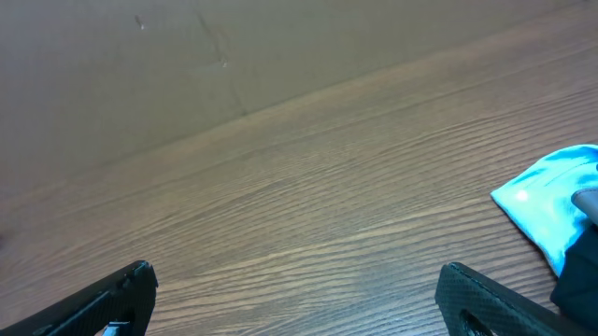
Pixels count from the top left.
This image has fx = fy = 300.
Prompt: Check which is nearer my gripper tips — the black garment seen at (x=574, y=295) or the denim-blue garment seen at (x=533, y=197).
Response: the black garment

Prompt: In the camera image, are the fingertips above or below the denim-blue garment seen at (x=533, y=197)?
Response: below

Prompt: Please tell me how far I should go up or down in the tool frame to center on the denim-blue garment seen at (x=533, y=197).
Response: down 0.061 m

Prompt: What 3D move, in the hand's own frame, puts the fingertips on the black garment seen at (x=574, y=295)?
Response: right 0.174 m; down 0.081 m; forward 0.068 m

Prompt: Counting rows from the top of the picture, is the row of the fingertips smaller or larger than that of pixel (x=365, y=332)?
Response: smaller

